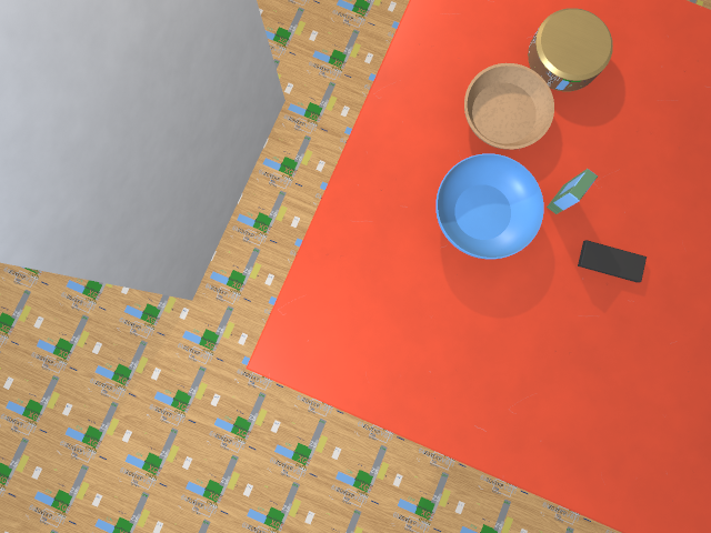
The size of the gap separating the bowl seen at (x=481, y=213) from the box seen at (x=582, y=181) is 0.6 inches.
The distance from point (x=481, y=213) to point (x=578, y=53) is 8.0 inches.
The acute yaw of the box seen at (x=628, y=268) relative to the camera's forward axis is 78 degrees.
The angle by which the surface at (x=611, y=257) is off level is 0 degrees.
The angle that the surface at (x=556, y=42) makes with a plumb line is 90 degrees.
